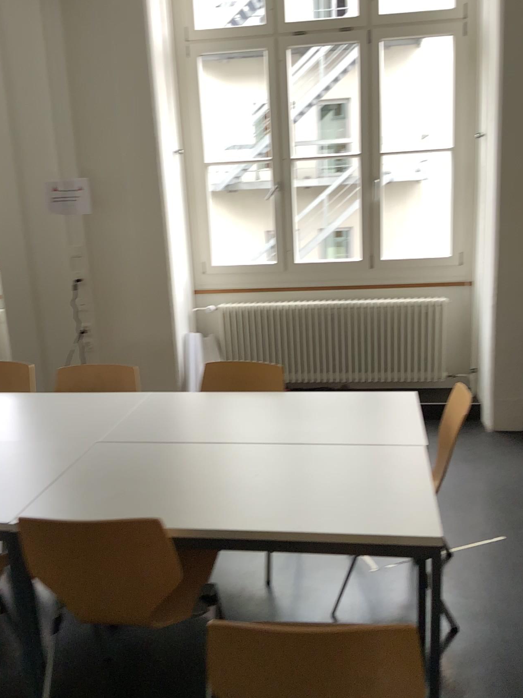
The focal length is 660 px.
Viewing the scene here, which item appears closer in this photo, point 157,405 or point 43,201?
point 157,405

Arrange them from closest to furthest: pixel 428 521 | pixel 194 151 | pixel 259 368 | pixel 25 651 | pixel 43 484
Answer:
pixel 428 521 → pixel 43 484 → pixel 25 651 → pixel 259 368 → pixel 194 151

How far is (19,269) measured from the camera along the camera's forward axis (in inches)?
177

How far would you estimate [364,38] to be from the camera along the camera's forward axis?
433 cm

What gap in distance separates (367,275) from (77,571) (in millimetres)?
3360

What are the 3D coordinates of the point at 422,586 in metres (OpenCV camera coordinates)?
(0.37, 0.55, 1.52)

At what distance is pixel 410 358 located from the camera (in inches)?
184

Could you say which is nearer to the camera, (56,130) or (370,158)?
(56,130)

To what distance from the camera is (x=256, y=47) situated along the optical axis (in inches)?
176

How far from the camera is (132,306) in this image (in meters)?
4.46

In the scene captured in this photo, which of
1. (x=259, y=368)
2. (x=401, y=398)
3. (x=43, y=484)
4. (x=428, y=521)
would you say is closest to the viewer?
(x=428, y=521)

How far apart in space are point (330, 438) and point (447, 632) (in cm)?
78

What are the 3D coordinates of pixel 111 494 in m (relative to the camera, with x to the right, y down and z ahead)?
(-0.45, 0.44, 2.00)

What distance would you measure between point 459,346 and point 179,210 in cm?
223

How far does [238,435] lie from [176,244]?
7.63ft

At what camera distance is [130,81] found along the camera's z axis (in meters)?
4.10

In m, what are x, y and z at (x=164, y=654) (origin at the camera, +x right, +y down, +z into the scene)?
(-0.35, 1.09, 2.37)

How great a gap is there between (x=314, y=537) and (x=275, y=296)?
126 inches

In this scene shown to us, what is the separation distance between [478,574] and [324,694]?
1.60m

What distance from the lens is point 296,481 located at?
2.04 m

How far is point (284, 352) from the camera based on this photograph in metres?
4.81

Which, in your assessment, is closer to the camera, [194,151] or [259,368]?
[259,368]

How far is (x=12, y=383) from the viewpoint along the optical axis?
3.28 m
